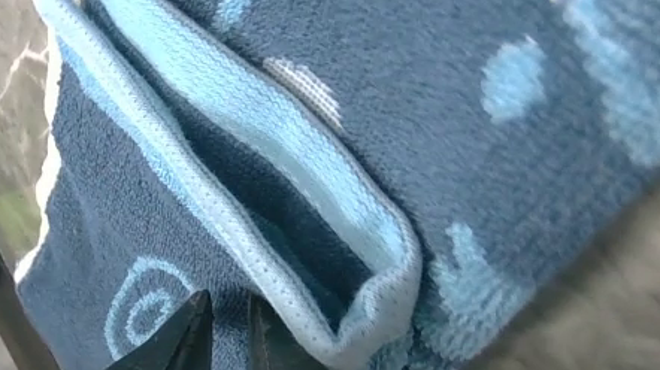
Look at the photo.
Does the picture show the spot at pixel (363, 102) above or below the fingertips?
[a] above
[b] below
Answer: [a]
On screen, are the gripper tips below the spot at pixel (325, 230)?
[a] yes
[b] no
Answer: [a]
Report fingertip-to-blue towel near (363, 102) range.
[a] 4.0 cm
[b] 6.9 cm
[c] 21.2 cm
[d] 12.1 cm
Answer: [b]
